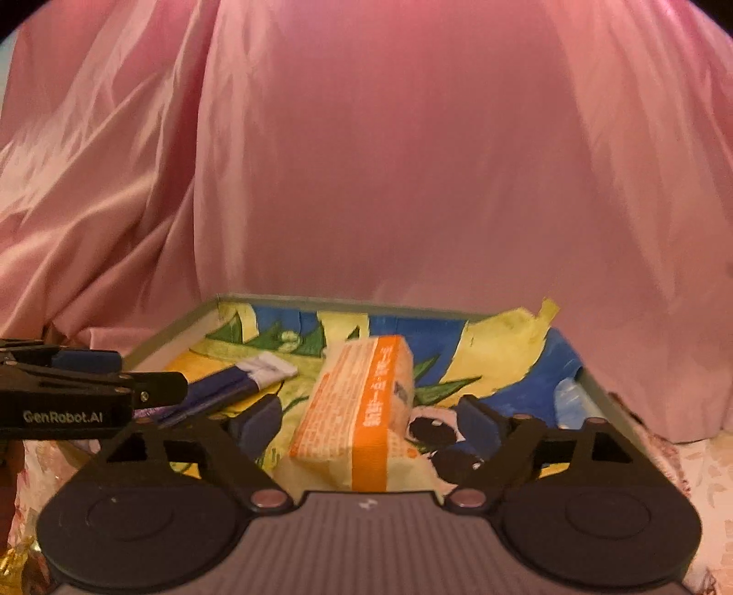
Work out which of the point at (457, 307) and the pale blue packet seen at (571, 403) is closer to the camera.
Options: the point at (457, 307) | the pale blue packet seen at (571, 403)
the pale blue packet seen at (571, 403)

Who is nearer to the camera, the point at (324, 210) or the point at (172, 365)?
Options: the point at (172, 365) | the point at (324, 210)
the point at (172, 365)

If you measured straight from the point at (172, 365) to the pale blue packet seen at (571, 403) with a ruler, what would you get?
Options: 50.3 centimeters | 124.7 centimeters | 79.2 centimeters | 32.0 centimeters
32.0 centimeters

